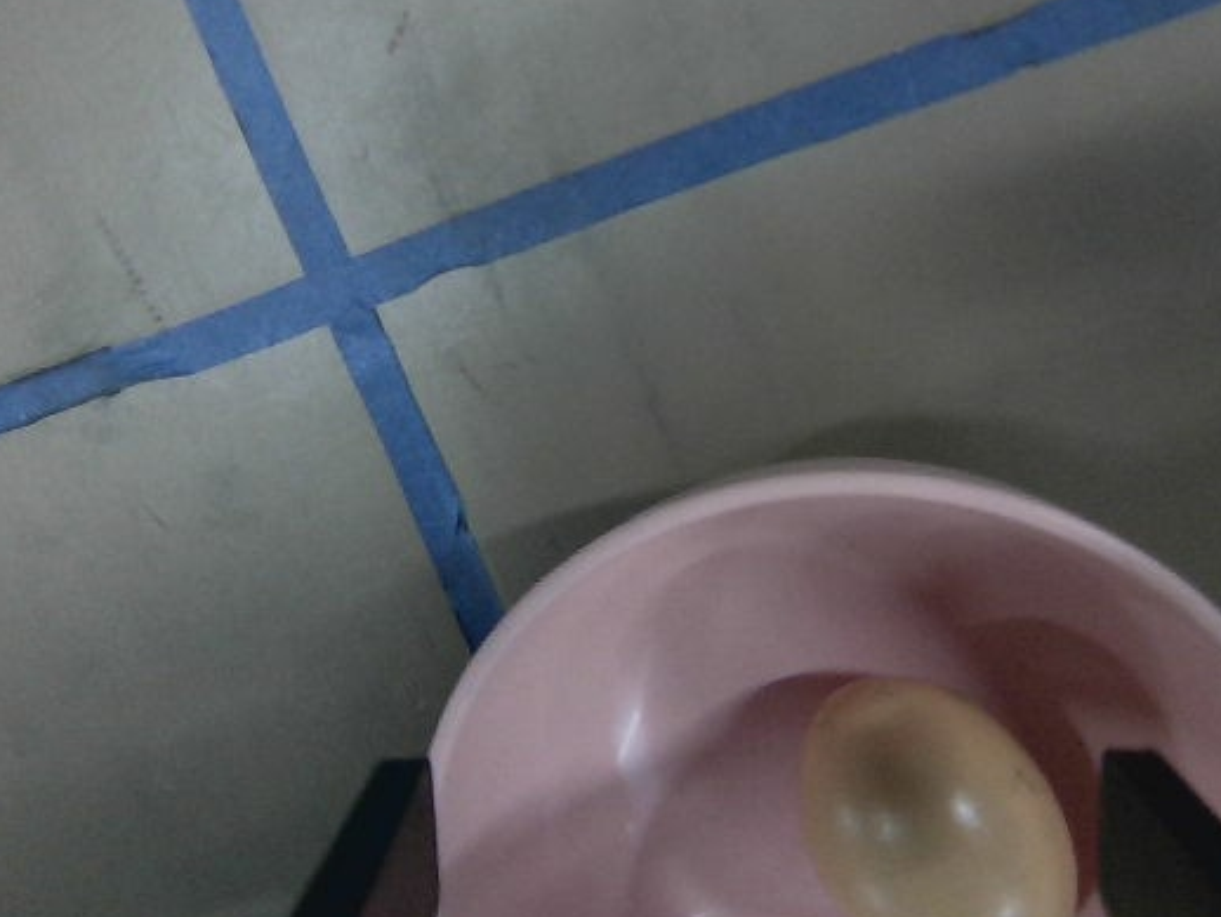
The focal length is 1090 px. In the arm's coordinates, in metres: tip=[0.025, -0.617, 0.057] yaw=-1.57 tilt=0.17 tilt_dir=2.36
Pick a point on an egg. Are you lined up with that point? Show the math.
Egg: at (936, 838)
Spot straight below the gripper: (768, 636)
Offset right in the picture ≈ 0.029 m
Offset up in the picture ≈ -0.021 m
Picture right, in the arm's axes = (cos(yaw), sin(yaw)) = (cos(-1.57), sin(-1.57)) = (0.001, -1.000)
Picture up, in the arm's axes = (-sin(yaw), cos(yaw)) = (1.000, 0.001)
Move = offset right × picture right + offset up × picture up = 0.029 × (0.001, -1.000) + (-0.021) × (1.000, 0.001) = (-0.021, -0.029) m
New position = tip + move = (0.025, -0.617) + (-0.021, -0.029) = (0.004, -0.646) m
Length of the move = √((-0.021)² + (-0.029)²) = 0.036 m
Lined up (within 0.02 m)? 0.036 ≥ 0.02, so no
